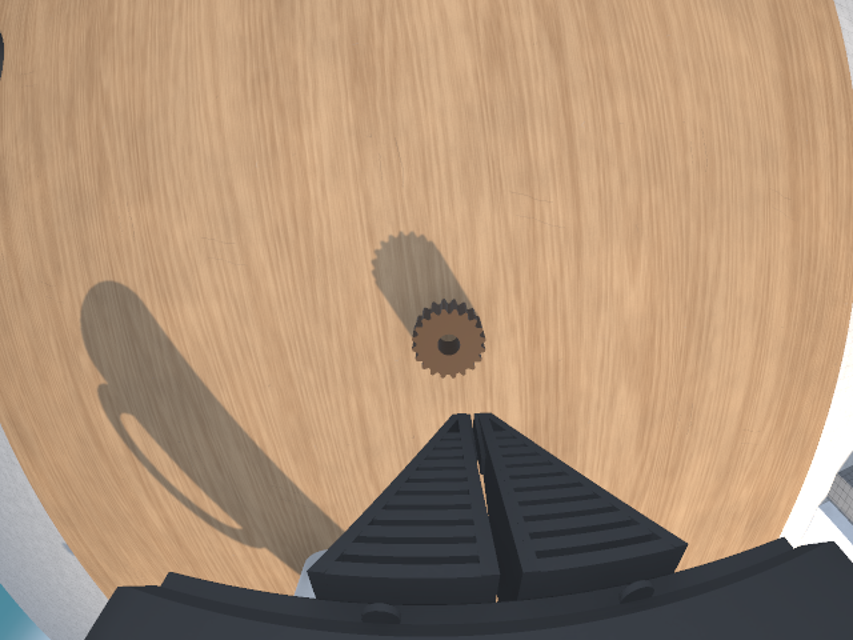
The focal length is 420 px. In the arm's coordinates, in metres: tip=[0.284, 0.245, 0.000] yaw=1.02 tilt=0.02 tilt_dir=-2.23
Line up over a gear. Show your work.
Gear: pixel (448, 351)
Going straight down, the gripper lands at: (460, 330)
Gap right in the image ~ -0.005 m
Gap up in the image ~ -0.011 m
Image right, in the arm's axes = (cos(yaw), sin(yaw)) = (cos(1.02), sin(1.02)) = (0.523, 0.852)
Image up, in the arm's axes = (-sin(yaw), cos(yaw)) = (-0.852, 0.523)
Move = gap right * image right + gap up * image up = -0.005 * (0.523, 0.852) + (-0.011) * (-0.852, 0.523) = (0.007, -0.010) m
Target = tip + move = (0.284, 0.245) + (0.007, -0.010) = (0.291, 0.235) m
Length of the move = sqrt(0.007**2 + (-0.010)**2) = 0.012 m
Lined up before the move (within 0.02 m)? 0.012 < 0.02, so yes
